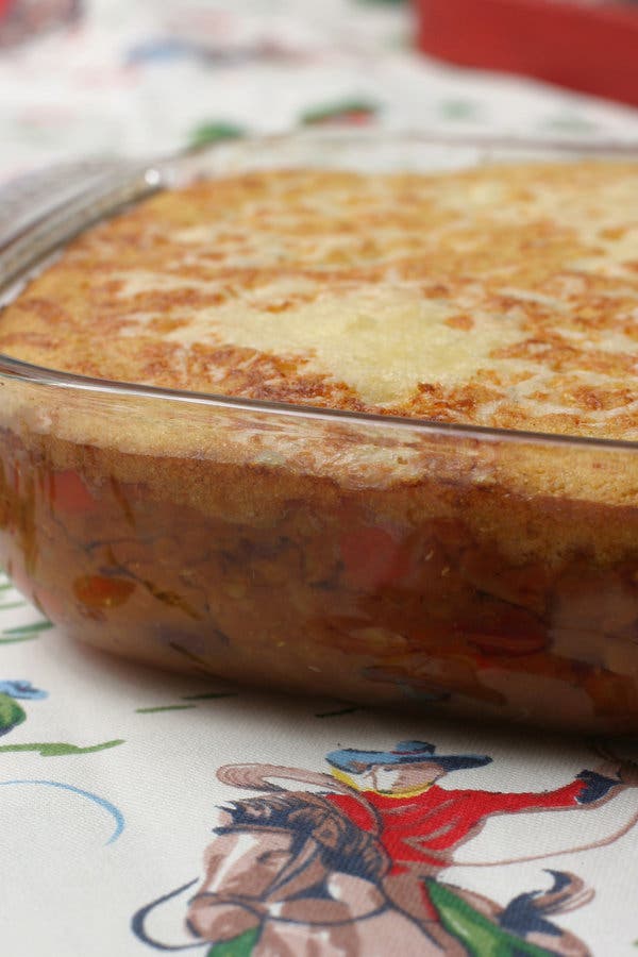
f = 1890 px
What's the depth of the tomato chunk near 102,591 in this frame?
Relative to the camera, the tomato chunk near 102,591 sits at a depth of 413 mm.
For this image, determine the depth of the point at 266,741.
From where the picture was taken, the point at 266,741 is about 409 mm away.
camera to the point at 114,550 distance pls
The depth of the point at 114,550 is 404 mm.
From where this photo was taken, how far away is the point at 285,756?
The distance between the lens and the point at 285,756 is 404 mm.
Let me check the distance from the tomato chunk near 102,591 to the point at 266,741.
The distance from the tomato chunk near 102,591 to the point at 266,741 is 48 mm.
